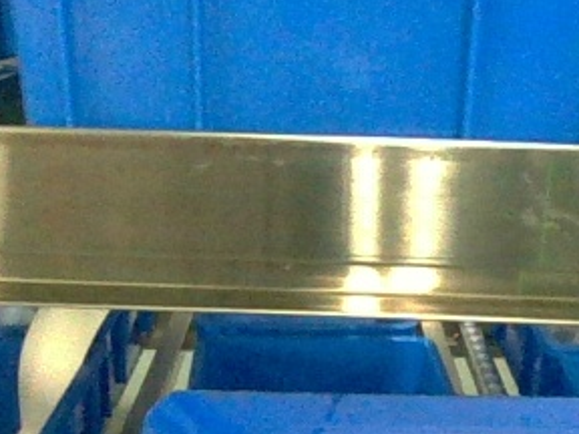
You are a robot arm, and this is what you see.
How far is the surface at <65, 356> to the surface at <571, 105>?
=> About 0.761 metres.
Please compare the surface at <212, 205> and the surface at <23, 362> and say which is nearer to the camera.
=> The surface at <212, 205>.
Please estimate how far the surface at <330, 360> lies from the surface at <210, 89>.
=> About 0.722 metres.
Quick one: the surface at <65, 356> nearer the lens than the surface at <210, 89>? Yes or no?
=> No.
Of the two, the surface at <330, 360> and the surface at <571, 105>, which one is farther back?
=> The surface at <330, 360>.
